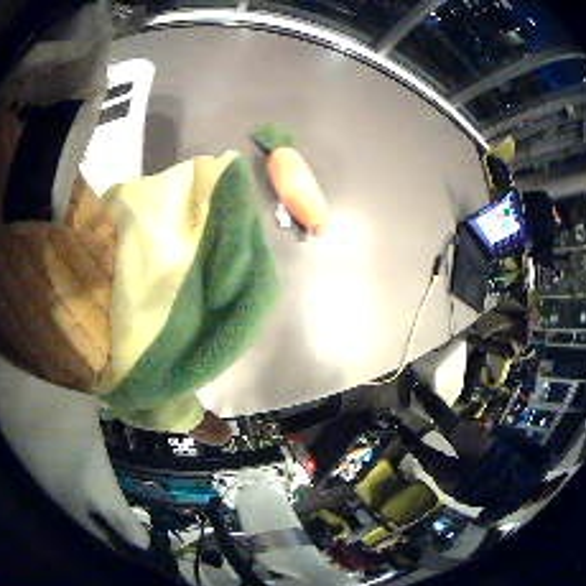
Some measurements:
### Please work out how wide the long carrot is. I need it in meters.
0.063 metres

